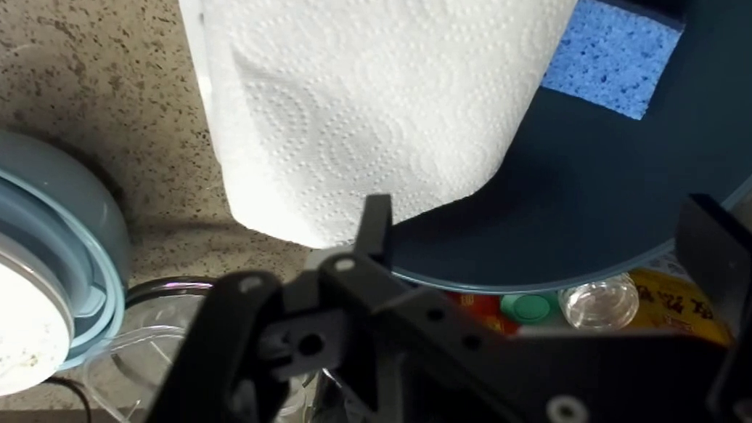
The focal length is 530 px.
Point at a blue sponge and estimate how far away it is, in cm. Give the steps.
Position in the image: (614, 51)
Endpoints: (595, 103), (628, 10)
Size in the image = √((628 − 595)² + (103 − 10)²) = 99 px
True size ≈ 5.9 cm
Depth = focal length × true size / size in the image = 530 × 5.9 / 99 = 31.6 cm
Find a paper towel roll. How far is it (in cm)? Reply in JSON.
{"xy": [388, 3], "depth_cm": 19.8}
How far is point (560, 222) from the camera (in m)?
0.357
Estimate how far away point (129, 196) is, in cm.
45.2
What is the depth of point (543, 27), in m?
0.226
